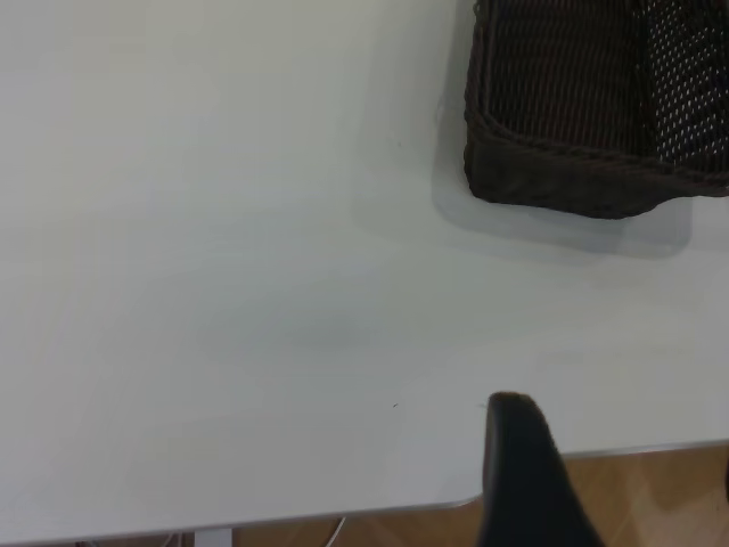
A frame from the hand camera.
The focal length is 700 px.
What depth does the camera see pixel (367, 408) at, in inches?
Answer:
18.7
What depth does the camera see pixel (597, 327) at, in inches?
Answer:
20.2
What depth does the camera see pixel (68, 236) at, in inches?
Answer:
20.4
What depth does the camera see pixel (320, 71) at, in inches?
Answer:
23.7
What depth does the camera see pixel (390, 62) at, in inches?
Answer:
24.0
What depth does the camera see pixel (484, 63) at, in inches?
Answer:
18.9
